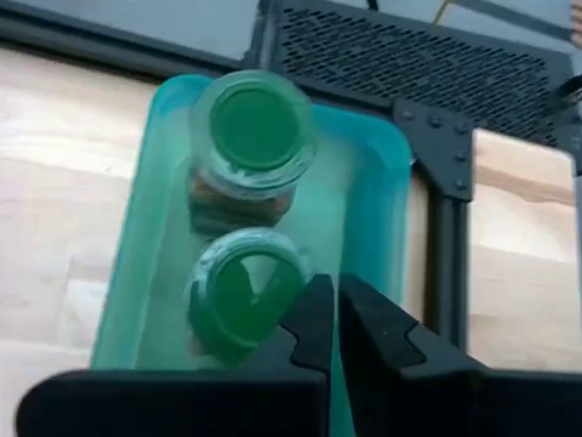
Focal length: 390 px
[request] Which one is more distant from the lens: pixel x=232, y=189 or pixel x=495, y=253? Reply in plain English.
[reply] Of pixel x=232, y=189 and pixel x=495, y=253, the more remote from the camera is pixel x=495, y=253.
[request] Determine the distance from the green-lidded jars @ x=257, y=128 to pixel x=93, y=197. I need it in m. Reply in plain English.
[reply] The estimated distance from pixel x=93, y=197 to the green-lidded jars @ x=257, y=128 is 0.134 meters.
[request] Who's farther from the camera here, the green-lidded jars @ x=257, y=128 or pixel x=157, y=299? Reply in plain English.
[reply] In terms of distance to the camera, between the green-lidded jars @ x=257, y=128 and pixel x=157, y=299 the larger belongs to pixel x=157, y=299.
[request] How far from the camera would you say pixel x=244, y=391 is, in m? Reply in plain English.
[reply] In this image, the depth of pixel x=244, y=391 is roughly 0.035 meters.
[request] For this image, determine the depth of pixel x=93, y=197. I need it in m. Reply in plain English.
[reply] The estimated depth of pixel x=93, y=197 from the camera is 0.222 meters.
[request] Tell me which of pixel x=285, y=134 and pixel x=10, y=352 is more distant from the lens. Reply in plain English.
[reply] Between pixel x=10, y=352 and pixel x=285, y=134, the one that lies farther from the camera is pixel x=10, y=352.
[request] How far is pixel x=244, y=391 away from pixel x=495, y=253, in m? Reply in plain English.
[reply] A straight line from pixel x=244, y=391 to pixel x=495, y=253 would be 0.287 meters long.
